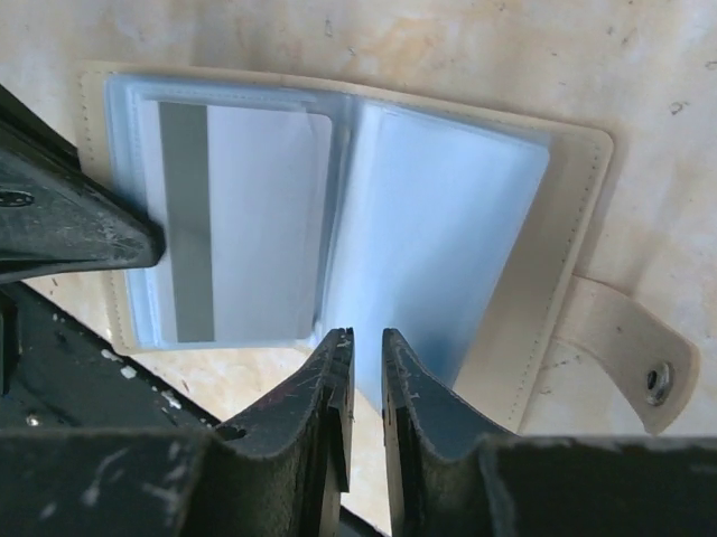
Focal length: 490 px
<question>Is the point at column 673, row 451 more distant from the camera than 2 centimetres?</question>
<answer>yes</answer>
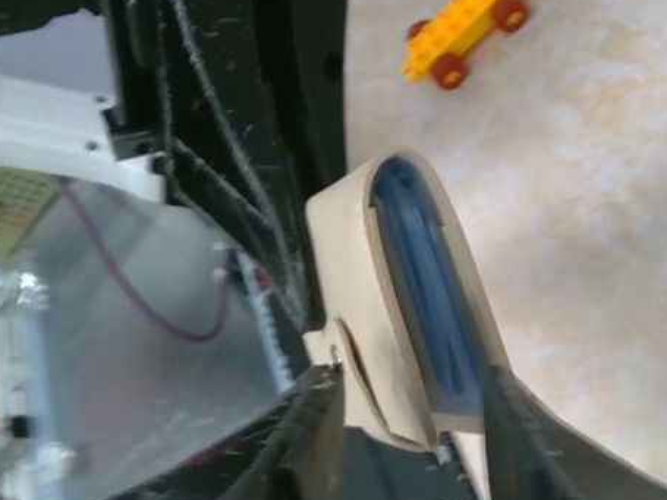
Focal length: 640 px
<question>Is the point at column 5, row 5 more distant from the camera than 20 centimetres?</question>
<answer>yes</answer>
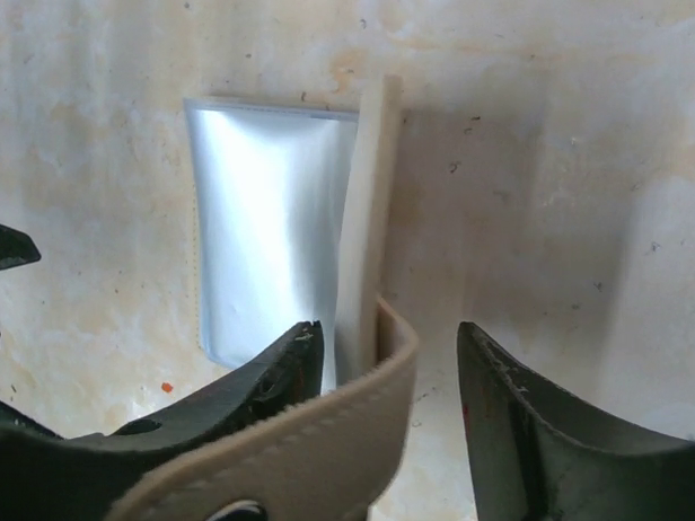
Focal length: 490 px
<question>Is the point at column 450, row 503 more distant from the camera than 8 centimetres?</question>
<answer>yes</answer>
